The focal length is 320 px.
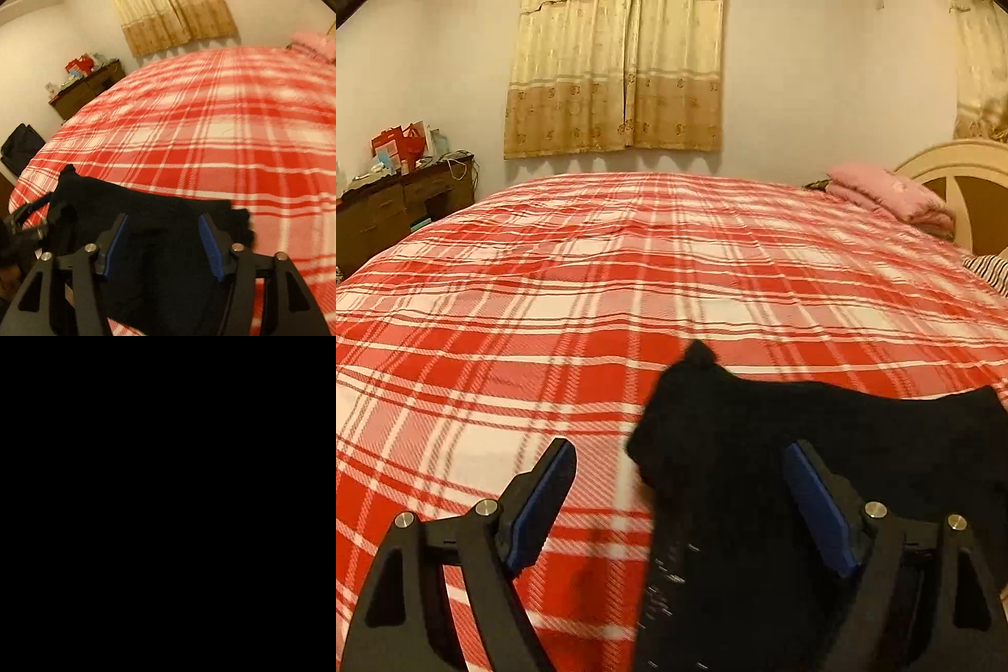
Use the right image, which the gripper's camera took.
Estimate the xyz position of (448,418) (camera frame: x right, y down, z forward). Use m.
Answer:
(-0.148, 0.051, 0.166)

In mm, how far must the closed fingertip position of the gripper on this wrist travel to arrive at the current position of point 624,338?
127

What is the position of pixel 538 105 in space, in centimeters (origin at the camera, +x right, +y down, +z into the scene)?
(-92.0, -160.1, 161.8)

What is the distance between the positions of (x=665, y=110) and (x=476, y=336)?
2.09 metres

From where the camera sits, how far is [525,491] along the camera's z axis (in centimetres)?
7.6

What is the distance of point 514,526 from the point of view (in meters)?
0.06

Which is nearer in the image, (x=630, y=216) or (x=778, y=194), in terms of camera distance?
(x=630, y=216)

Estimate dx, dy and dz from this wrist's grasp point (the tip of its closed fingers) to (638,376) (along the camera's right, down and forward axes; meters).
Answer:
(-0.025, -0.016, 0.081)

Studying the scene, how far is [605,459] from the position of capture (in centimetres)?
15.6

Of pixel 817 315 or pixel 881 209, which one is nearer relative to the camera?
pixel 817 315

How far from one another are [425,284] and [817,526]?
0.44m

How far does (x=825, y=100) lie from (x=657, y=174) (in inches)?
63.35

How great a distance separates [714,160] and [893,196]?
1362mm

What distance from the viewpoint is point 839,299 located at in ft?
1.07

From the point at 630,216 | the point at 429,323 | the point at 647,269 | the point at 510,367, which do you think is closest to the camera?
the point at 510,367

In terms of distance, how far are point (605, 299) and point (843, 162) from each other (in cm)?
243.1

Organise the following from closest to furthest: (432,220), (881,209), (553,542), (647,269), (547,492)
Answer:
(547,492) < (553,542) < (647,269) < (881,209) < (432,220)

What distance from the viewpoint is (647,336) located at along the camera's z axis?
0.805 feet

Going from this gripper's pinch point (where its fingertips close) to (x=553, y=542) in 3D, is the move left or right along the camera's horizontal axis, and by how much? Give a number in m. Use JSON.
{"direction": "left", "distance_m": 0.060}

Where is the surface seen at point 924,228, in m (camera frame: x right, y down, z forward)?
(0.955, -0.433, 0.876)

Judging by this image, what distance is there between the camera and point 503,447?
0.509 ft

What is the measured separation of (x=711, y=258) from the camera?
0.39 m

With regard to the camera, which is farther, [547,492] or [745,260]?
[745,260]

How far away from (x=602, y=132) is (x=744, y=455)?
7.293ft

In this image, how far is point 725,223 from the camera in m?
0.54

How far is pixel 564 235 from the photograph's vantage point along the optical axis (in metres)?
0.45

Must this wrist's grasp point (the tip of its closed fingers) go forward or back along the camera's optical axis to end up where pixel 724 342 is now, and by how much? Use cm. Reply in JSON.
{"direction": "forward", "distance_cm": 11.9}
